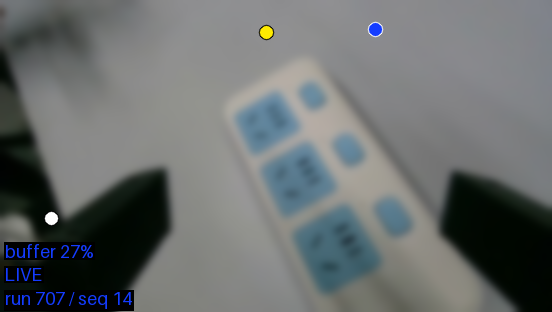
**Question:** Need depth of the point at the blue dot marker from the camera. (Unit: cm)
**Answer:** 21.3

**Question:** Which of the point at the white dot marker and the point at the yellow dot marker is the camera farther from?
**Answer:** point at the white dot marker

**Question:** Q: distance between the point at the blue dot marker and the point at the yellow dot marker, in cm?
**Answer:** 8.9

